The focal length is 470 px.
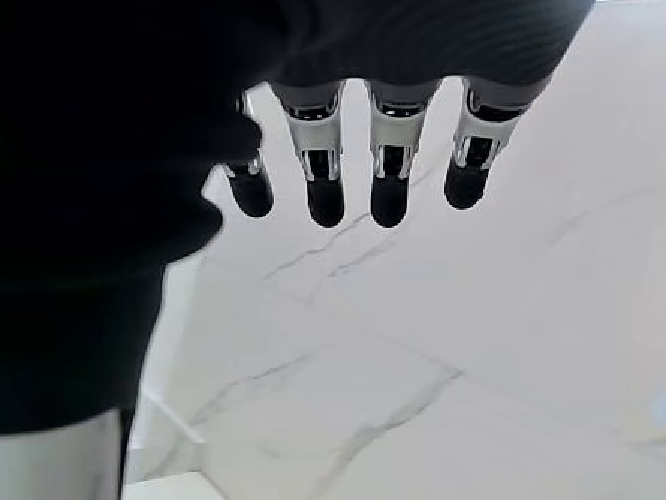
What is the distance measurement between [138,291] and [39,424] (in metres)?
0.017

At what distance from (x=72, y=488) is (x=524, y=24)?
0.077 m

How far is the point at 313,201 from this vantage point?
191mm

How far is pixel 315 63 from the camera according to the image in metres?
0.068

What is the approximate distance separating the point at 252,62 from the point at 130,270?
0.082ft

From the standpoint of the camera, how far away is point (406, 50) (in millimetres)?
64

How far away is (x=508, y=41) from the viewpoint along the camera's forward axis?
63mm

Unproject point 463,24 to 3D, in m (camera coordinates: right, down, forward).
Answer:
(0.016, -0.028, 0.059)

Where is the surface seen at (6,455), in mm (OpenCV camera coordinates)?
(-33, 21, 48)

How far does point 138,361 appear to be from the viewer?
0.062m

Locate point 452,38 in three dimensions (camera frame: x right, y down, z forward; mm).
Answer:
(15, -27, 62)

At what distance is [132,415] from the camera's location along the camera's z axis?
0.066 metres

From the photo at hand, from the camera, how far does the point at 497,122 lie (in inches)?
4.79

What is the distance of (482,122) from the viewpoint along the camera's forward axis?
0.119 m

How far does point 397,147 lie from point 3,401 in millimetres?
135

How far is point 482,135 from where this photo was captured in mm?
133
